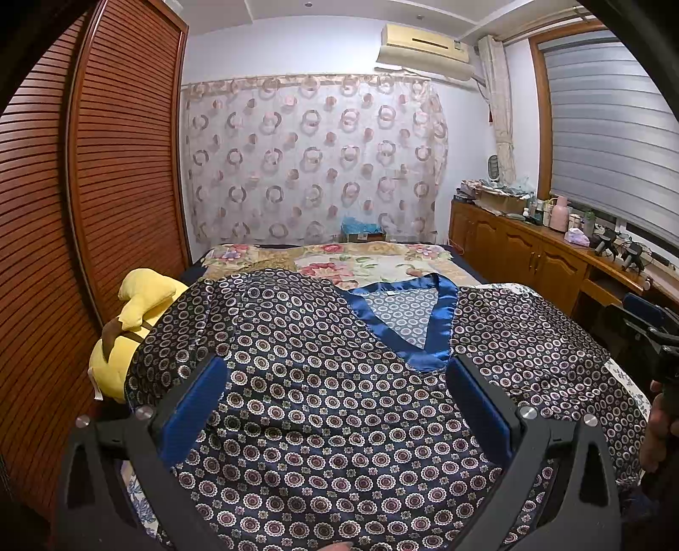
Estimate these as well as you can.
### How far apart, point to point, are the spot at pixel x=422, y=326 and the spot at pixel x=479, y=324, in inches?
3.8 in

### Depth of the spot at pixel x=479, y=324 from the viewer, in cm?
36.9 cm

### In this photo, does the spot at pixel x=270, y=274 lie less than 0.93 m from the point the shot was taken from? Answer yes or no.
yes

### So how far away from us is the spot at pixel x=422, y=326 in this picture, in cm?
38.3 cm

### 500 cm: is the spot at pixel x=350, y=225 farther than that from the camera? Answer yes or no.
no

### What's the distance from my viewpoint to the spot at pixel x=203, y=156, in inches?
71.5 in

